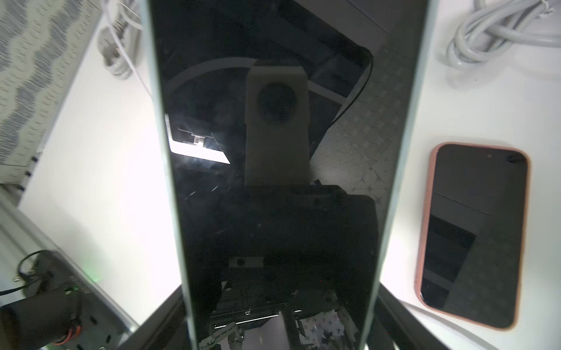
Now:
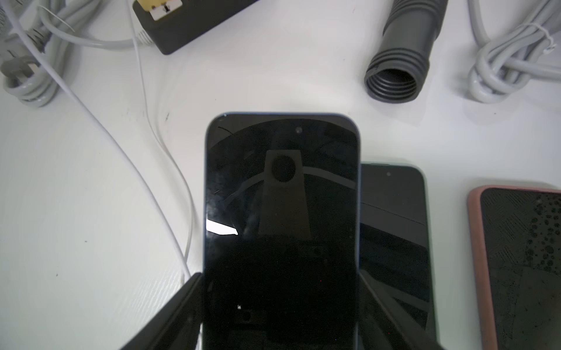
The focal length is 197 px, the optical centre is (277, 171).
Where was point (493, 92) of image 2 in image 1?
[469, 61]
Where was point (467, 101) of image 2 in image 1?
[450, 69]
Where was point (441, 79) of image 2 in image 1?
[431, 49]
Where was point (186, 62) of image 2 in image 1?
hidden
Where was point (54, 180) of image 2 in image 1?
[136, 131]
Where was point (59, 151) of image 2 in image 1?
[137, 112]
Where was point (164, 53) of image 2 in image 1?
hidden
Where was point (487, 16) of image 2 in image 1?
out of view
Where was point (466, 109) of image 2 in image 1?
[448, 76]
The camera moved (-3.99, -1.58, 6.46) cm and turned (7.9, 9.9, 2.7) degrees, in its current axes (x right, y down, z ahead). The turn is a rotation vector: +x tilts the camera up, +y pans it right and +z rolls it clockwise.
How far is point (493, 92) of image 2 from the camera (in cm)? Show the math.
Match in image 1: (469, 61)
Lens distortion: small, but non-square pixels can throw off triangulation
Estimated depth ≈ 17.0 cm
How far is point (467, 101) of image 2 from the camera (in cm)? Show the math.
Match in image 1: (450, 69)
Lens distortion: small, but non-square pixels can throw off triangulation
Estimated depth ≈ 19.0 cm
